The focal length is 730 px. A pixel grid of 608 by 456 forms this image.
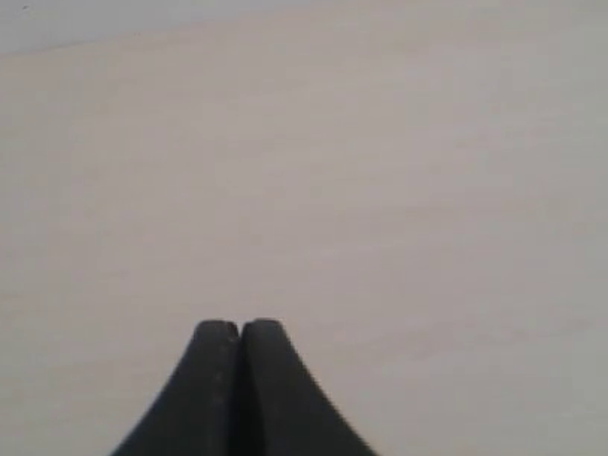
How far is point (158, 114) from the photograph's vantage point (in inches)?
21.39

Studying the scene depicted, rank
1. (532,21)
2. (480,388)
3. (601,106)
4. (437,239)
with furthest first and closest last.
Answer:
(532,21) > (601,106) > (437,239) > (480,388)

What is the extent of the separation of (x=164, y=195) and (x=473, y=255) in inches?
7.52

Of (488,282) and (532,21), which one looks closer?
(488,282)

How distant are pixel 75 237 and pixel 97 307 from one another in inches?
2.61

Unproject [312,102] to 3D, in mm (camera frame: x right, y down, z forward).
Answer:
(6, -93, 538)

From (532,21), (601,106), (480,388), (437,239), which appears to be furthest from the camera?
(532,21)

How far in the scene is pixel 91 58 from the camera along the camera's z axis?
0.630m

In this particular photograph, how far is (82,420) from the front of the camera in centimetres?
33.5

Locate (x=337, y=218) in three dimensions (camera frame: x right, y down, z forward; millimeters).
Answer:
(19, -6, 432)

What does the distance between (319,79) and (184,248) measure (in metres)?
0.208

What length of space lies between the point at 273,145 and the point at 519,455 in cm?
26.0

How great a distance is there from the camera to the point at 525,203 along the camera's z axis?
430mm

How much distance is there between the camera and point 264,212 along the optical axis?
44.2 cm

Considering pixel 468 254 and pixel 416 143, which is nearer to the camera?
pixel 468 254

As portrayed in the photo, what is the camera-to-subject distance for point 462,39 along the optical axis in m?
0.596

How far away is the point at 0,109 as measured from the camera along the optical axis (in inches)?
22.42

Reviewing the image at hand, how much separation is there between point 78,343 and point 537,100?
342mm

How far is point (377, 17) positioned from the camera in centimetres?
64.3

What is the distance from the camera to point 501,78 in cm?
54.2

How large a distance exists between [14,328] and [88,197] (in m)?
0.113

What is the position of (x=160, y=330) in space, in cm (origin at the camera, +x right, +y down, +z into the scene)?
(-7.3, 5.2, 37.4)

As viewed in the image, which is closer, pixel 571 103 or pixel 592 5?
pixel 571 103
